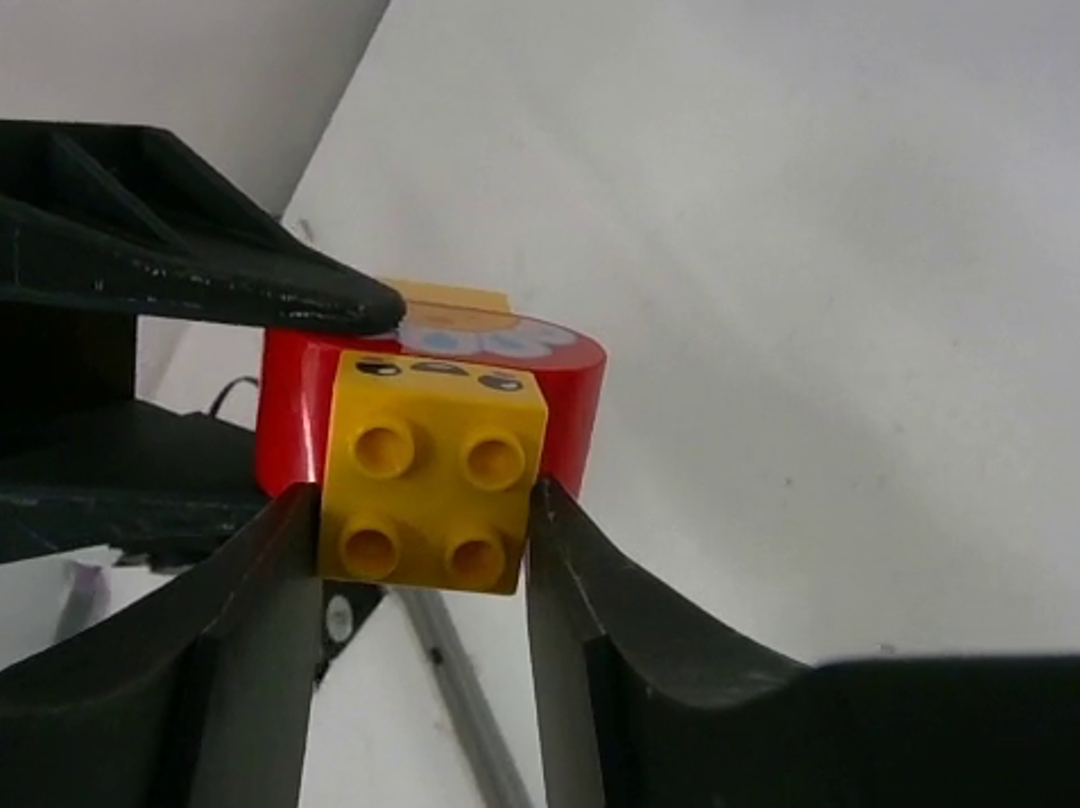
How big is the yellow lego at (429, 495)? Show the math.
Real span ≈ 3.6 cm
Opposite edges: (420, 585), (445, 360)
Apparent span = √((445 − 420)² + (585 − 360)²) = 226 px
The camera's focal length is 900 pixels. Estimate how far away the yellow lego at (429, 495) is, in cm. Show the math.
Depth = focal length × real span / apparent span = 900 × 3.6 / 226 = 14.3 cm
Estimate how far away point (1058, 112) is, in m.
0.290
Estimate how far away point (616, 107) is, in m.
0.445
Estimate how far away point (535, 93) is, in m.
0.494
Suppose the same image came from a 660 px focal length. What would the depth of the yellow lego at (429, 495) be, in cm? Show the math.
Depth = focal length × real span / apparent span = 660 × 3.6 / 226 = 10.5 cm
